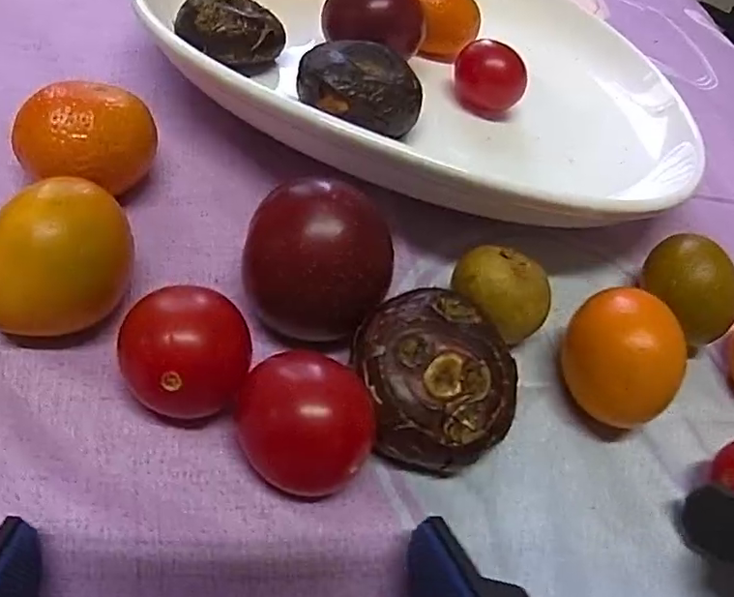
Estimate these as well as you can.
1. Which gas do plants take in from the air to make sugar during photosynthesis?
Carbon dioxide
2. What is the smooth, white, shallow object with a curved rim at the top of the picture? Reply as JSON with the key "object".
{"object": "oval serving dish"}
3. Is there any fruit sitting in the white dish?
Yes, there are several pieces of fruit in the white dish.
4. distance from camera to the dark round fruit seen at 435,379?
0.13 m
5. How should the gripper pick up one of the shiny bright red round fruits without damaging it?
Gently, with a light squeeze around its sides.
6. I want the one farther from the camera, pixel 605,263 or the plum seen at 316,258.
pixel 605,263
